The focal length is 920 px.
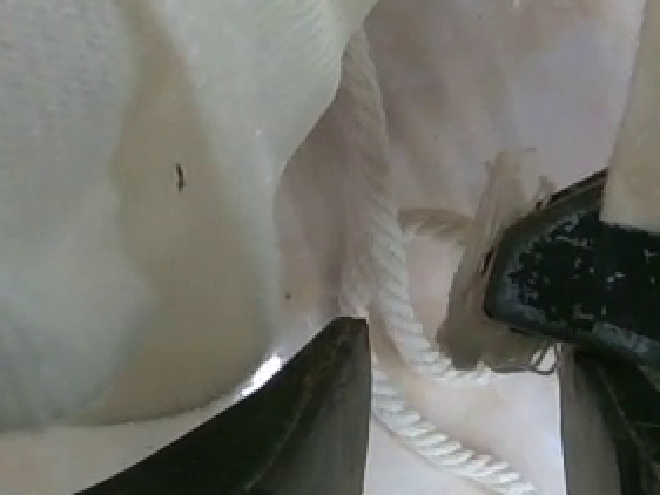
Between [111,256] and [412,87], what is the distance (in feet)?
0.444

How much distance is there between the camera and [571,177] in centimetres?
21.2

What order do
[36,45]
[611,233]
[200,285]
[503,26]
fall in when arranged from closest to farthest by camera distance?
[36,45], [200,285], [611,233], [503,26]

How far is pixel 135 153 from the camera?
0.060 meters

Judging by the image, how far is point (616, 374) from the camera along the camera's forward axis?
0.110m

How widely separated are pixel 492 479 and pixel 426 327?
0.040 metres

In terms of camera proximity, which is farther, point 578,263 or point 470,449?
point 470,449

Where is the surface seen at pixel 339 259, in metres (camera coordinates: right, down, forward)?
(0.002, 0.002, 0.183)

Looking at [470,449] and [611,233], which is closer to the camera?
[611,233]

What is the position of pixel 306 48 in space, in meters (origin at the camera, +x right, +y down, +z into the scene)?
(-0.002, -0.016, 0.073)

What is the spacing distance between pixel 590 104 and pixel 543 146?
0.019 metres

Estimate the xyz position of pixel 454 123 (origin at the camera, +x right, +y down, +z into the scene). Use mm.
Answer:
(27, -27, 195)

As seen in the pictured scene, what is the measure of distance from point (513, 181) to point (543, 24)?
10.0cm

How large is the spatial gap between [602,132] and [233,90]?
0.172 metres

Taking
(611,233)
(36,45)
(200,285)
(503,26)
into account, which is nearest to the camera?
(36,45)

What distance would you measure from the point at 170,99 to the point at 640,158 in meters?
0.064

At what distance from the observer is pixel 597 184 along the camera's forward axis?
11.6cm

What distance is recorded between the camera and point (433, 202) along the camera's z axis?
0.634 ft

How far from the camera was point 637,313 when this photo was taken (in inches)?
4.45

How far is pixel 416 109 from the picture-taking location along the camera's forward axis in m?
0.191

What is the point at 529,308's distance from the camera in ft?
0.385

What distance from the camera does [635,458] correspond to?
0.278 feet
